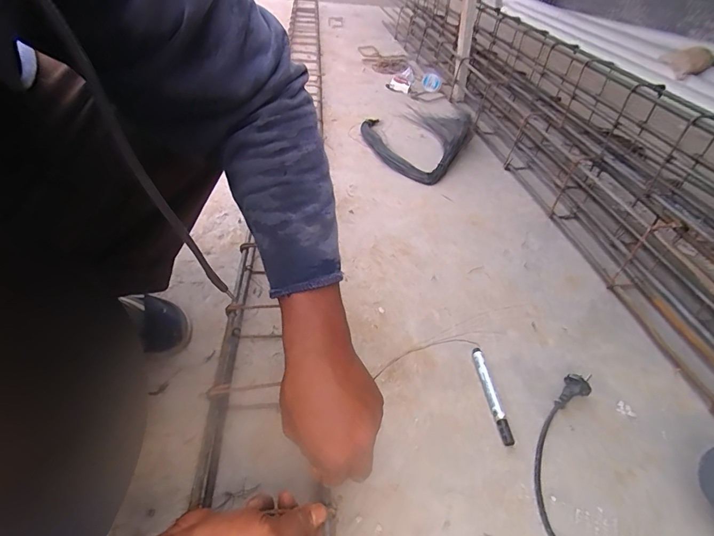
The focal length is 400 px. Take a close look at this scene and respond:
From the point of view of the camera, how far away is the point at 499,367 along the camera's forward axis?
0.605 m

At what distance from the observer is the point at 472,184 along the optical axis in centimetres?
103.0

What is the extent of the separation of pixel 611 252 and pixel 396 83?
1081mm

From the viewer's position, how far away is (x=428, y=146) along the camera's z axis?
3.853ft

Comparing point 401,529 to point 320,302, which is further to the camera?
point 401,529

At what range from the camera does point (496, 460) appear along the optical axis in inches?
19.47

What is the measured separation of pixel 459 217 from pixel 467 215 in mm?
25

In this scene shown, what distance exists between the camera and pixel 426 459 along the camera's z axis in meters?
0.487

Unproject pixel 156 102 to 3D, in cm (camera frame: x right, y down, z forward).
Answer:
(-16.5, -13.6, 32.6)

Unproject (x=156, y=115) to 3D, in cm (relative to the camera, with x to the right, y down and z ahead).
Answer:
(-17.4, -13.2, 34.2)

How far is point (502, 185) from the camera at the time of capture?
103.3 centimetres

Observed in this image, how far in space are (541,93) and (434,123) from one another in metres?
0.324

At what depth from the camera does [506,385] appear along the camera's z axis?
22.86 inches

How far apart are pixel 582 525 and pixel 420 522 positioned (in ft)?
0.604

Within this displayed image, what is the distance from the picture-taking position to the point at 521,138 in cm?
113.4

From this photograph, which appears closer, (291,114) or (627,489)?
(291,114)

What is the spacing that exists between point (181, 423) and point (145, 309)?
0.185 meters

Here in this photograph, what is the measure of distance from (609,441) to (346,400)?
16.04 inches

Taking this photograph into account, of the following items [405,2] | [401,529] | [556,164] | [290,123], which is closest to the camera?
[290,123]

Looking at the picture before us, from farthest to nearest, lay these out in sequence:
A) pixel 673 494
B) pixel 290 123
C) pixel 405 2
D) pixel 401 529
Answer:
pixel 405 2, pixel 673 494, pixel 401 529, pixel 290 123

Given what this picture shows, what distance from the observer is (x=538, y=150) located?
106.7cm

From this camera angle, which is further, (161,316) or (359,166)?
(359,166)

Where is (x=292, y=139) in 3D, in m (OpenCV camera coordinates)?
(-0.056, -0.111, 0.342)
